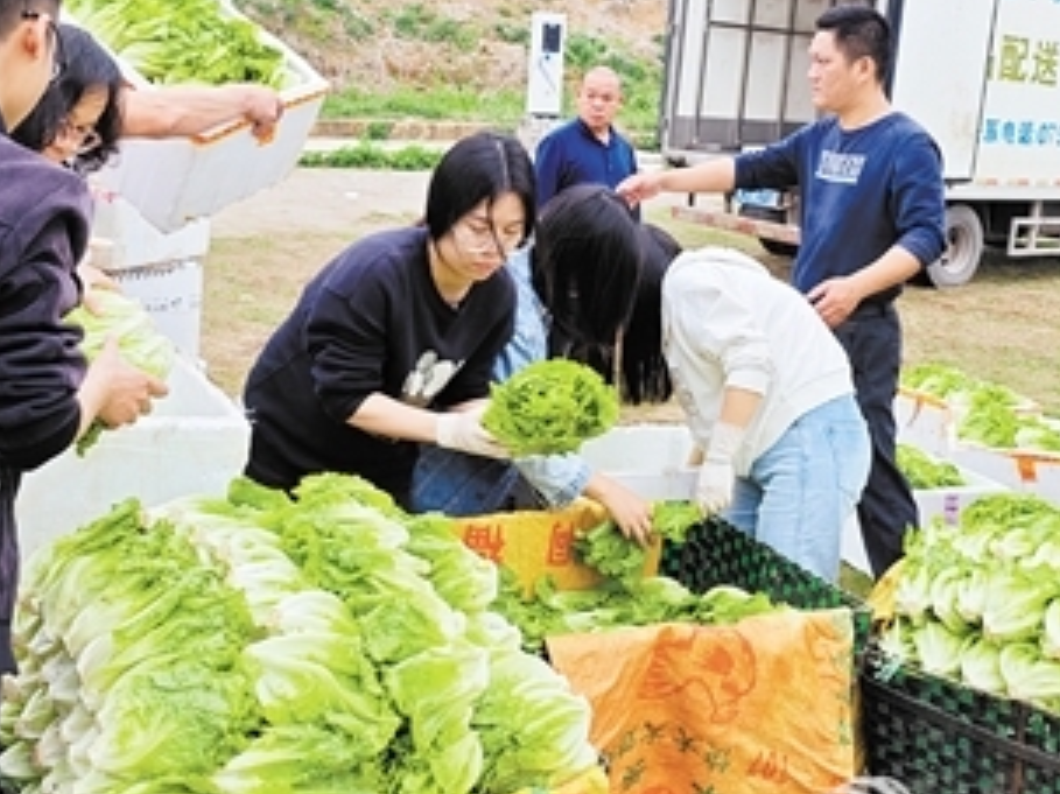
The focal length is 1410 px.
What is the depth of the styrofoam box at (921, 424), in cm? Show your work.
Endpoints: (901, 390), (949, 457)
Physical size ~ 36.1 cm
Apparent size = sqrt((949 - 901)**2 + (457 - 390)**2) = 82 px
Depth = focal length * physical size / apparent size = 1410 * 36.1 / 82 = 620.7 cm
